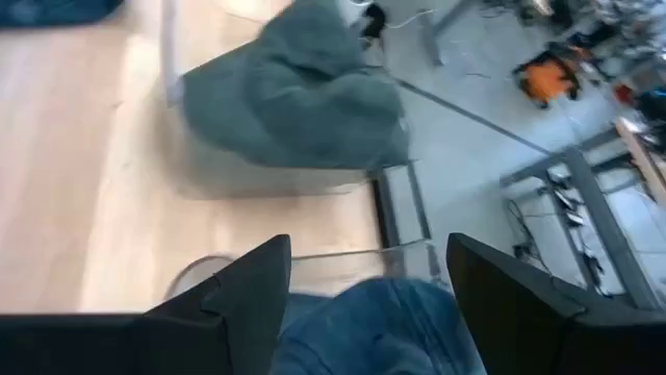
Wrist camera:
**Question:** Quick sanity check: the spot at (x=552, y=271) more than 3 metres out from the camera? Answer in JSON.
**Answer:** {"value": false}

**Question:** Depth reading at the spot at (x=352, y=241)? I need it in metres. Answer in JSON.
**Answer:** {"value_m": 0.4}

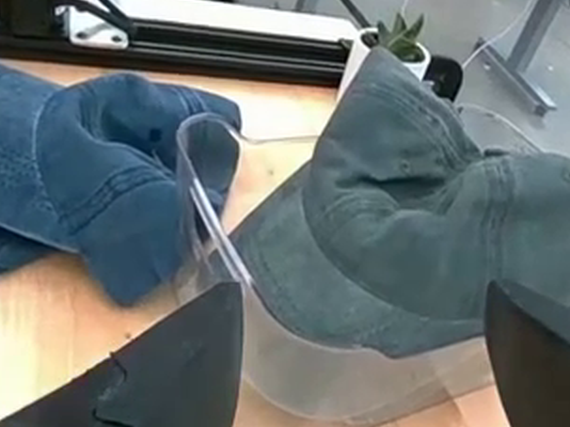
**Question:** Quick sanity check: the spot at (x=70, y=409) more than 0.039 metres out from the camera? Answer in JSON.
**Answer:** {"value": true}

**Question:** Depth reading at the spot at (x=422, y=115)? I need it in metres. Answer in JSON.
**Answer:** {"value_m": 0.4}

